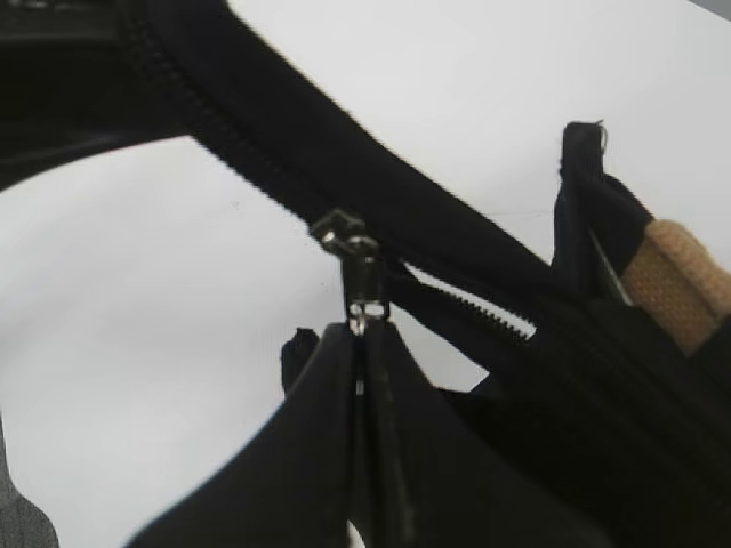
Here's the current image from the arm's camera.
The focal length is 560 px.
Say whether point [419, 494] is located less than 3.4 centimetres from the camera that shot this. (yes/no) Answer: No.
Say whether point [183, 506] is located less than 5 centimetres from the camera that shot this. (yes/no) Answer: No.
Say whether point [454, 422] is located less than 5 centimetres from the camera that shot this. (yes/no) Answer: No.
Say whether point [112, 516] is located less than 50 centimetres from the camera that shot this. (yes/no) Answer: Yes.
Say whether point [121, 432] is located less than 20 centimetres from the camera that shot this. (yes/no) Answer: No.
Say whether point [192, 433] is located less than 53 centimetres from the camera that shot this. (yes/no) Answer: Yes.
